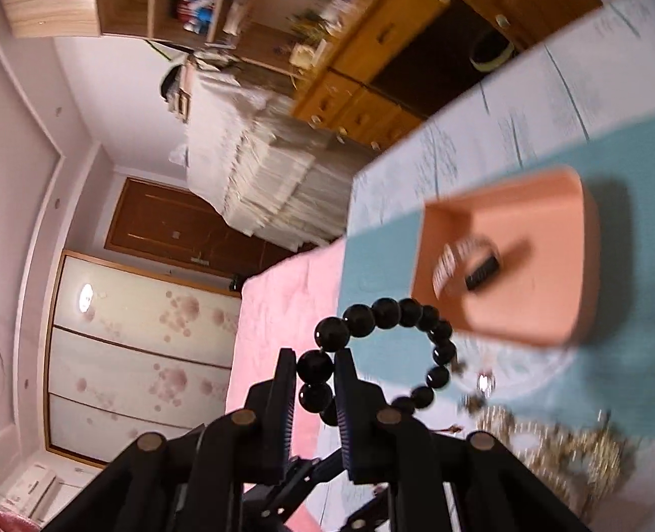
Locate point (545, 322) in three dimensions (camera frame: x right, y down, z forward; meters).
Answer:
(0.171, 0.043, 0.196)

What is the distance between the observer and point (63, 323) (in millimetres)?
2012

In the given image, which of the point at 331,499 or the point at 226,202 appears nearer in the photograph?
the point at 331,499

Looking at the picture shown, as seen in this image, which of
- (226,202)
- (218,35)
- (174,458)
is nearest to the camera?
(174,458)

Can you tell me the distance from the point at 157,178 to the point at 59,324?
1.901 m

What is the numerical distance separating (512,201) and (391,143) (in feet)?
3.721

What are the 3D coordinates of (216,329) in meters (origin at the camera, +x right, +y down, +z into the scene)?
(-1.012, 0.576, 2.649)

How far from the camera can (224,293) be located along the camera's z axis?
277.3 centimetres

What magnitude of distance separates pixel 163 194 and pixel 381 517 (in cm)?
362.3

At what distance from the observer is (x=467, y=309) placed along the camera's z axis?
278 mm

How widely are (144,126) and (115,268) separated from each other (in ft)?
4.222

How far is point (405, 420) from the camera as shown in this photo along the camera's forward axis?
7.2cm

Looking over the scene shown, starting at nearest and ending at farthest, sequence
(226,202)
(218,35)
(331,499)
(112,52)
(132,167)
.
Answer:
1. (331,499)
2. (218,35)
3. (112,52)
4. (226,202)
5. (132,167)

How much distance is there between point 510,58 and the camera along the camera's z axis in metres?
0.714

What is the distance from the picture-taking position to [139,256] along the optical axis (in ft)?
9.519

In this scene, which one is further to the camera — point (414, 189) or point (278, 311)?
point (278, 311)

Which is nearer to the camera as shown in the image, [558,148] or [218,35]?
[558,148]

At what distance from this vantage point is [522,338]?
0.213 metres

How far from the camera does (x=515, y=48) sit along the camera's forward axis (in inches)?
26.16

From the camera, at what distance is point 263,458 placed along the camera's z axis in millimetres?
64

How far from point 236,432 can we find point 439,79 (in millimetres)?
1443

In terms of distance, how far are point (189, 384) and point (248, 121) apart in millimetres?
2239

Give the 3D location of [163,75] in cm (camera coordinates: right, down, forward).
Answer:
(-98.5, -118.1, 143.7)
